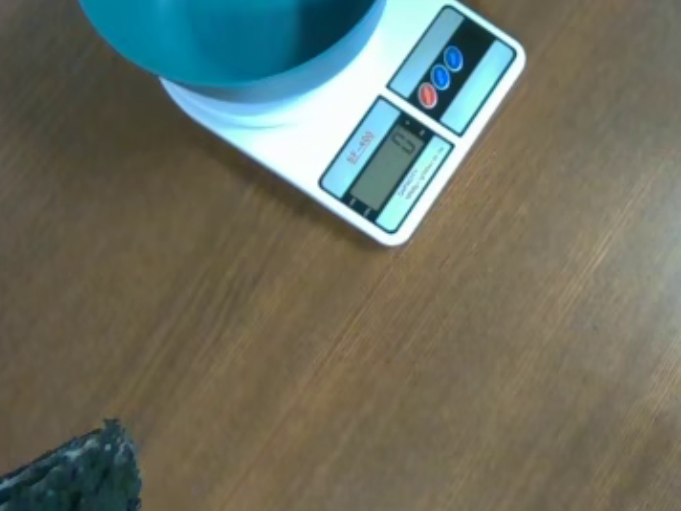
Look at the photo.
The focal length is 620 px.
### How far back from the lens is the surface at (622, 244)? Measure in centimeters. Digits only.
36

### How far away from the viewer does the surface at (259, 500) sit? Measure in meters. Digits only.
0.37

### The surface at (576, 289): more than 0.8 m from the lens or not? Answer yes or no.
no

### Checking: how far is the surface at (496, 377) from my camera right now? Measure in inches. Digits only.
14

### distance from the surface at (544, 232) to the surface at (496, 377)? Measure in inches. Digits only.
4

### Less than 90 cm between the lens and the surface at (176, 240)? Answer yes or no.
yes

